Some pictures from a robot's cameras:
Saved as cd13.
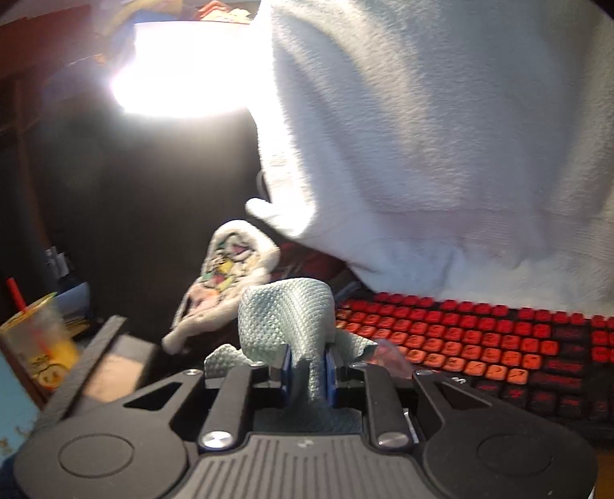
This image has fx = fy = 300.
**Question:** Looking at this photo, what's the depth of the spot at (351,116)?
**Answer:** ~287 millimeters.

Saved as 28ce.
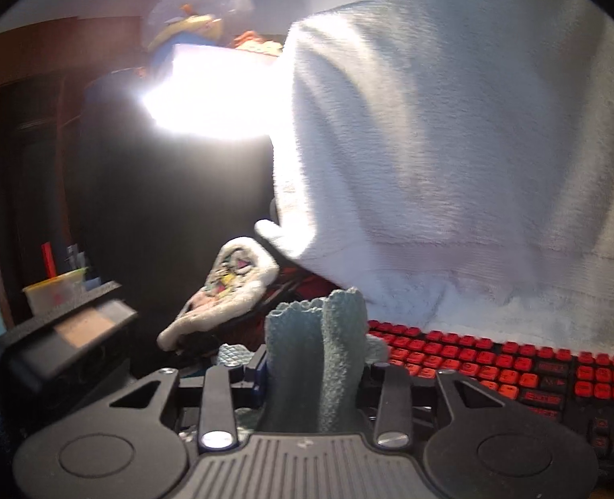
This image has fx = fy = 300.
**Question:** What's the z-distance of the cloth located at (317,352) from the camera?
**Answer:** ~102 millimeters.

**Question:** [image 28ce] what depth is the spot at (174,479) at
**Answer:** ~38 millimeters.

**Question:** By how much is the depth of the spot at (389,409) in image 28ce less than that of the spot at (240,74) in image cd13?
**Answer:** 363 millimeters.

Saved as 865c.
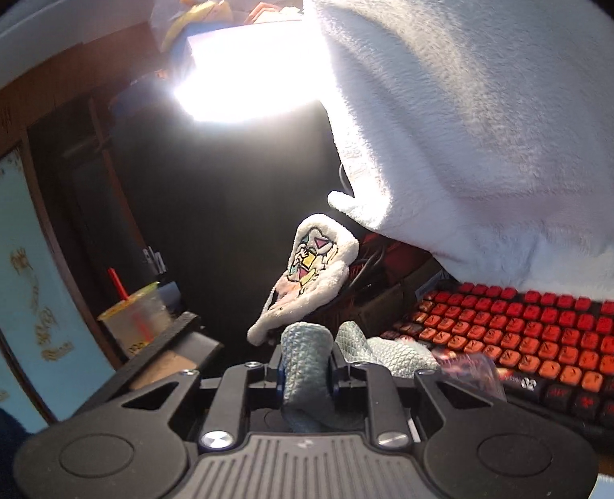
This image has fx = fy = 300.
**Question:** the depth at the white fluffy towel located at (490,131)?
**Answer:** ~215 millimeters.

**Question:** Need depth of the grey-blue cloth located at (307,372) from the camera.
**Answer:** ~92 millimeters.

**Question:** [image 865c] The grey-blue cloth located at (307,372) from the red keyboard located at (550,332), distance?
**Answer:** ~207 millimeters.

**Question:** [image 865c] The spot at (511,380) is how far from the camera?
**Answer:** ~157 millimeters.

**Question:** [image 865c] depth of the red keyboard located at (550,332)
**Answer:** ~169 millimeters.

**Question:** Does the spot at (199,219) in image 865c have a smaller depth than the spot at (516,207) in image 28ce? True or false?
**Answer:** False.

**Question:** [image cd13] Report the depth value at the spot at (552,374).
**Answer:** ~152 millimeters.

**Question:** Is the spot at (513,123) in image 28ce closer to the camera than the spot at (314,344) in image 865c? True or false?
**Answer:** False.

